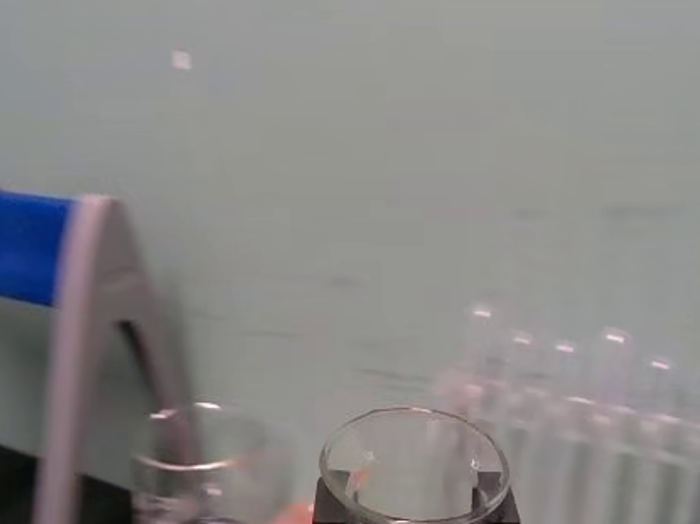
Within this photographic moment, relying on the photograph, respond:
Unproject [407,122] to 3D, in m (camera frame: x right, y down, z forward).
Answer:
(0.035, -0.085, 0.408)

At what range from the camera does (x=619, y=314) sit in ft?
1.216

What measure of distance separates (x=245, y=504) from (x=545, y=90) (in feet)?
1.051

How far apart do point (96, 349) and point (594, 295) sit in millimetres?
304

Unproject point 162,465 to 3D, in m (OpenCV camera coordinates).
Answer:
(-0.115, 0.126, 0.410)

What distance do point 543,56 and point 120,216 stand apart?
0.890 ft

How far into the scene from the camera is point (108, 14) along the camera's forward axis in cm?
49.8

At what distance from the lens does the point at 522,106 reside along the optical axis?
0.374m

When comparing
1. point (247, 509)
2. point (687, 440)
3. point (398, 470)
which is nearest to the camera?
point (398, 470)

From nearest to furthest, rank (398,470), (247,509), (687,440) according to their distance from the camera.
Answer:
(398,470), (687,440), (247,509)

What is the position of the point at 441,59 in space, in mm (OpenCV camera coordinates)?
(54, -118, 391)

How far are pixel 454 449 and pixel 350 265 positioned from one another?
11.40 inches

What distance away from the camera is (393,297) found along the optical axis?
0.436m

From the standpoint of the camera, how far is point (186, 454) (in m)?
0.487

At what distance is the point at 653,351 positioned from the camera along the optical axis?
1.198ft

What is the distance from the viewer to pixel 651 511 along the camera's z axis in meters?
0.379

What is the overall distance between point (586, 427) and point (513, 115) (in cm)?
18.9

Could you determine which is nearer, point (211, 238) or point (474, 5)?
point (474, 5)

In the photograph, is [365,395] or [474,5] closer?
[474,5]

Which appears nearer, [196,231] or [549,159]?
[549,159]

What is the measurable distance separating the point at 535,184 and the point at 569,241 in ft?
0.125

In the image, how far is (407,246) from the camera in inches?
16.71

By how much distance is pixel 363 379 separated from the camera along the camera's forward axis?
0.460 m
